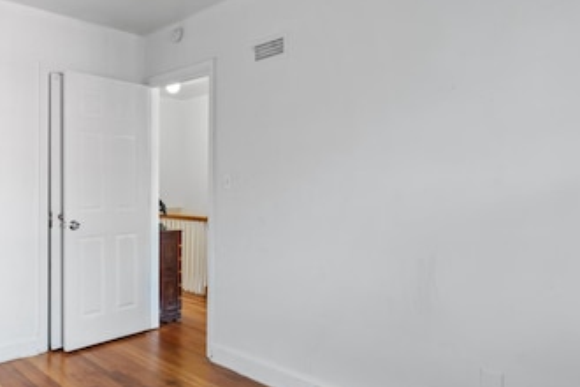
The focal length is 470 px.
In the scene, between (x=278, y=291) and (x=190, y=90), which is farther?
(x=190, y=90)

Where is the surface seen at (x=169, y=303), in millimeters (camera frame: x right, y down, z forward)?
(-1167, 1052, 4334)

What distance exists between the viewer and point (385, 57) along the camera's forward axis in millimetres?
2631

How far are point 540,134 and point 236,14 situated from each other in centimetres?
200

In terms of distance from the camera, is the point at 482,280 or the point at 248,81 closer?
the point at 482,280

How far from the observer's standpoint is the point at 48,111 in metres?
3.28

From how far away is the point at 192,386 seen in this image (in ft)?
9.63

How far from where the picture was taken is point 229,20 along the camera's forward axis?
3313mm

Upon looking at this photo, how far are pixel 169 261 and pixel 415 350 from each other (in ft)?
8.32

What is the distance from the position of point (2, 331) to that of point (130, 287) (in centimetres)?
107

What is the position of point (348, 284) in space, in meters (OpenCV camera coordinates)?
(0.29, 0.51, 2.75)

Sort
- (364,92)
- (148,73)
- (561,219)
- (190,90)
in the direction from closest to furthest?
(561,219)
(364,92)
(148,73)
(190,90)

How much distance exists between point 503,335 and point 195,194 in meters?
4.73

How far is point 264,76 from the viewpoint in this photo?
123 inches

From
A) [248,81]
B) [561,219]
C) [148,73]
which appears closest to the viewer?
[561,219]

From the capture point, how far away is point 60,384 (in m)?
2.74

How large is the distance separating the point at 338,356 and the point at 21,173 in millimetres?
2490

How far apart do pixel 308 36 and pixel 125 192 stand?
193cm

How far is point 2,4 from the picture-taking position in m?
2.99

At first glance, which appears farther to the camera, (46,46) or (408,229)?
(46,46)

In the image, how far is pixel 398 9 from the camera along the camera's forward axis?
8.50ft

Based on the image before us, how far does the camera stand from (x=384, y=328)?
2624 millimetres

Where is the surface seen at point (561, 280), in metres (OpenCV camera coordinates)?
(1.05, 0.35, 2.19)
